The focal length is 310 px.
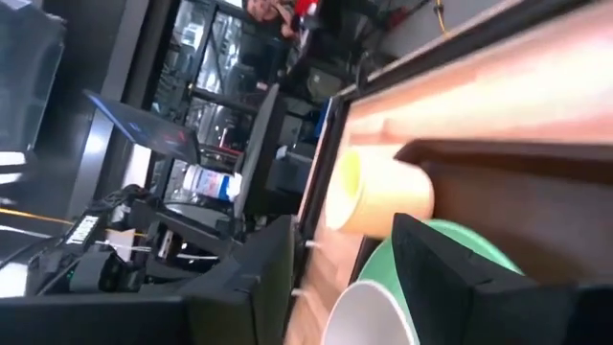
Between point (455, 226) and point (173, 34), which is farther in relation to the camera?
point (173, 34)

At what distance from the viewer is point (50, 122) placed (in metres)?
2.621

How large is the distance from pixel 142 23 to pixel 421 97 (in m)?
2.976

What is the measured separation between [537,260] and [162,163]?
3.171 m

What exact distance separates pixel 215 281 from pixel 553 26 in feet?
1.066

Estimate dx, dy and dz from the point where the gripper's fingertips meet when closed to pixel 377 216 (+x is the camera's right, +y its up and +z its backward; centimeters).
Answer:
(5.3, -2.2, -18.7)

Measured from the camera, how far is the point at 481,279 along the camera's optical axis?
6.1 centimetres

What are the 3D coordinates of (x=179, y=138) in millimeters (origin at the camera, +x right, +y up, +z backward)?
(-405, 107, -953)

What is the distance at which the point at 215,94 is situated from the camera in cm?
121.1

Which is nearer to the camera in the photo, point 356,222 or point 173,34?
point 356,222

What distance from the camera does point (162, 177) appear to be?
2949 mm

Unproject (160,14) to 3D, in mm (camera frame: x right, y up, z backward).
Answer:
(-1309, 1372, -2668)

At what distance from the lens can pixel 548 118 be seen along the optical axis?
233 mm

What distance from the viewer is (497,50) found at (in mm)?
307

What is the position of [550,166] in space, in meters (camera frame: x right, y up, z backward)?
(0.162, 0.005, -0.208)

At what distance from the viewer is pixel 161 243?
43.6 cm

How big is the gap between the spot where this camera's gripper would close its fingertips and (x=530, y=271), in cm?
18.0

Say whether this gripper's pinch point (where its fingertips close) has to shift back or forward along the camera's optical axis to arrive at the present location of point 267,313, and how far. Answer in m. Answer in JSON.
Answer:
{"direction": "back", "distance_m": 0.040}

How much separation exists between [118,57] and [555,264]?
3200 millimetres

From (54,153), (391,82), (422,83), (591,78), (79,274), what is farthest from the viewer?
(54,153)

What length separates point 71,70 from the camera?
2.614 metres

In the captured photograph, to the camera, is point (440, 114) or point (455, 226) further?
point (440, 114)

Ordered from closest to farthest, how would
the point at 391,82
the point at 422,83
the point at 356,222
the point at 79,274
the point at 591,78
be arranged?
the point at 591,78 < the point at 356,222 < the point at 79,274 < the point at 422,83 < the point at 391,82

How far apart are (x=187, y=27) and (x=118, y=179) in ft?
5.019

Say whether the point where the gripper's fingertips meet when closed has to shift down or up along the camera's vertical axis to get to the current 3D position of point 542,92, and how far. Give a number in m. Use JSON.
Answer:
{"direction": "up", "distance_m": 0.083}

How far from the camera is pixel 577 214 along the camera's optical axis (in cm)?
19.4

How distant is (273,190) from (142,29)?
2.526 meters
